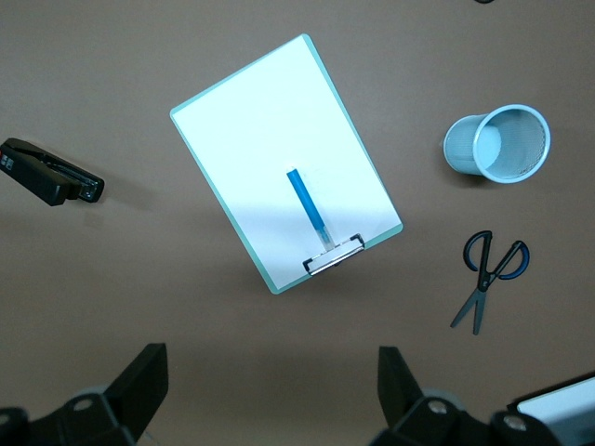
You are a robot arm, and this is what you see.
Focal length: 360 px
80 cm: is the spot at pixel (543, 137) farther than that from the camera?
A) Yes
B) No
B
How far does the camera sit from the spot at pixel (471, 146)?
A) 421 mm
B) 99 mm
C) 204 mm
A
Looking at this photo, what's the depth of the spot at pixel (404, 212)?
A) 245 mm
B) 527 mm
B
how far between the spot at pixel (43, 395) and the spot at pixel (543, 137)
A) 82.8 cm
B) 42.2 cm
A
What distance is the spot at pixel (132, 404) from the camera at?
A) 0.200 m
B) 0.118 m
B
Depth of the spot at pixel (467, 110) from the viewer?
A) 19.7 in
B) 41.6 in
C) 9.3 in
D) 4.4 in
A
